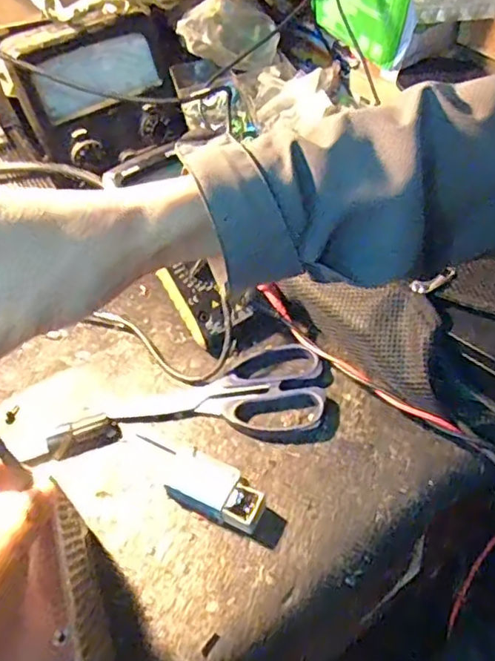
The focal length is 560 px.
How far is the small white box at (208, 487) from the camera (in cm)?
37.5
